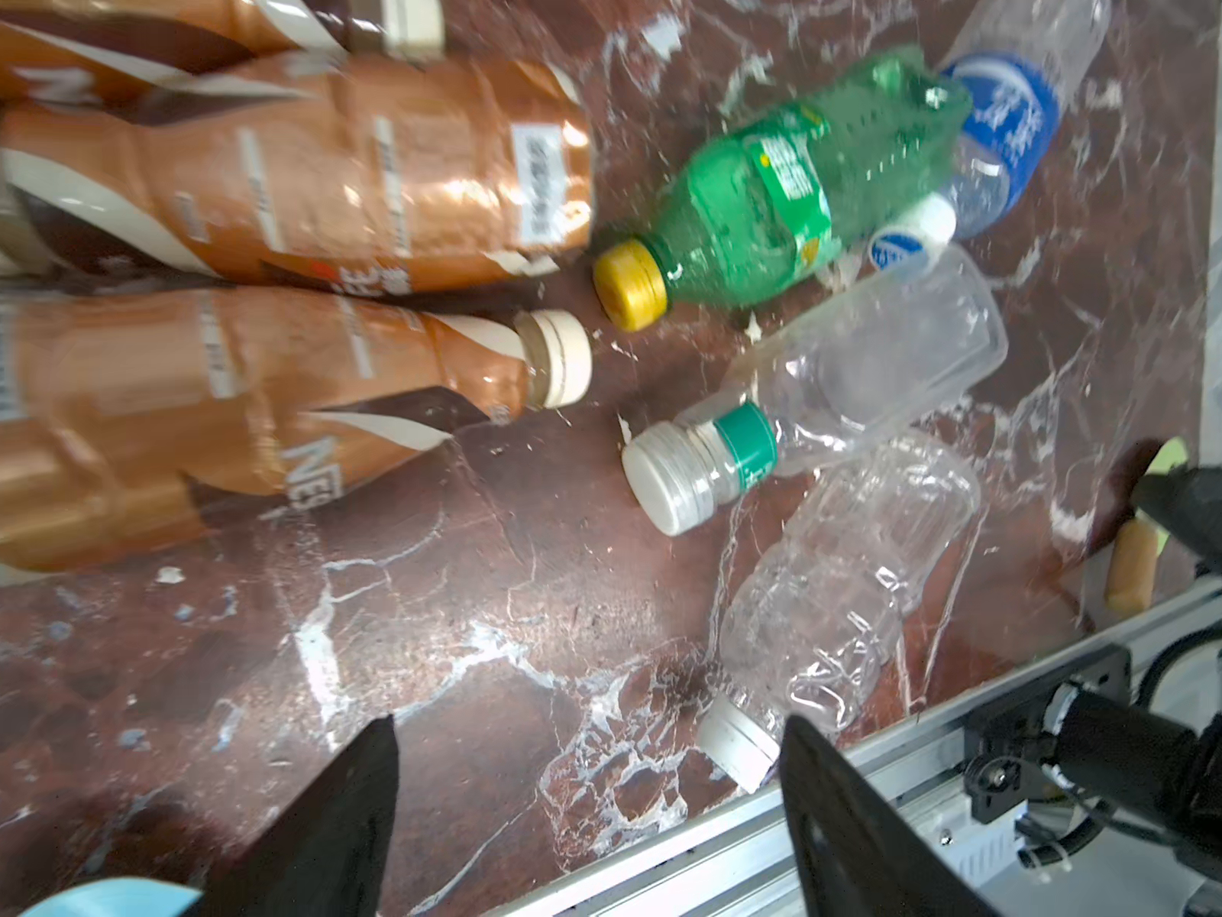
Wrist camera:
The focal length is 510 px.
**To bring the camera into contact with one of the green bottle at pixel (781, 192) or the brown bottle at pixel (68, 434), which needs more travel?**
The green bottle

**Which side border of the image, left or right, has more space between it and the brown bottle at pixel (68, 434)?**
Right

